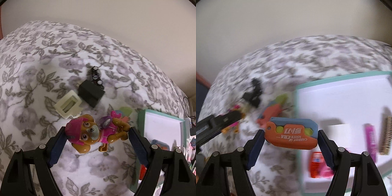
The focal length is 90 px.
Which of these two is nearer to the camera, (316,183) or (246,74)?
(316,183)

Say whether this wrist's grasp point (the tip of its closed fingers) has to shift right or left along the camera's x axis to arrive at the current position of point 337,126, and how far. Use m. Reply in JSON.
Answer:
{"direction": "right", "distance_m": 0.078}

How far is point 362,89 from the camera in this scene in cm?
17.7

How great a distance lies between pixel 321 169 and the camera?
10.8cm

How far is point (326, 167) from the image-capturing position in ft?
0.343

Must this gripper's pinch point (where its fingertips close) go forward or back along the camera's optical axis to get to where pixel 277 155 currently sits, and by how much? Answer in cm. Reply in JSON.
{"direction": "forward", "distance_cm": 4.7}

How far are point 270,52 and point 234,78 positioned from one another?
0.226 m

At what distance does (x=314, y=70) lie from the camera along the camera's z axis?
9.84 inches

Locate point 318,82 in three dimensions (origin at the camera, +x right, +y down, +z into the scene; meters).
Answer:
(0.054, -0.035, 0.199)

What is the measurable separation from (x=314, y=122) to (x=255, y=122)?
0.185 m

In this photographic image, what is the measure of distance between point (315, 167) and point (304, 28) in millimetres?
506

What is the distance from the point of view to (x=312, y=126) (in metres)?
0.105

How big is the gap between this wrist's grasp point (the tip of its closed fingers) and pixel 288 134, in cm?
2.6

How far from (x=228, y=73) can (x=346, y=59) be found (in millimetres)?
637

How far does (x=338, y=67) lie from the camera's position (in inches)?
8.98

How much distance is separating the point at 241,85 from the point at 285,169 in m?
0.336

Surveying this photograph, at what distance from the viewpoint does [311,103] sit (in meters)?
0.205

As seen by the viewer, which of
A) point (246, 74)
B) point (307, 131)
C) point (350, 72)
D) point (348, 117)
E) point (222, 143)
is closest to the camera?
point (307, 131)

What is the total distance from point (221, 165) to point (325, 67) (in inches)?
11.31

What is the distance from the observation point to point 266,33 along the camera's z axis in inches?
15.82

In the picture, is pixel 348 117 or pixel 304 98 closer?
pixel 348 117

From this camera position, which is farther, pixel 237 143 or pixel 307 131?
pixel 237 143

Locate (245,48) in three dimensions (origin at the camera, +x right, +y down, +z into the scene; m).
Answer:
(-0.321, -0.341, 0.496)

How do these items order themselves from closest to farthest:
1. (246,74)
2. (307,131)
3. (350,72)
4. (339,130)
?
(307,131)
(339,130)
(350,72)
(246,74)

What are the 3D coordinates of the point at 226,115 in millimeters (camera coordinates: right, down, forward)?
(-102, 23, 112)

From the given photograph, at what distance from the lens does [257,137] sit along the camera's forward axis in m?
0.089

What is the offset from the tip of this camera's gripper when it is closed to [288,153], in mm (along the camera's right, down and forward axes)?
(-7, 68, 43)
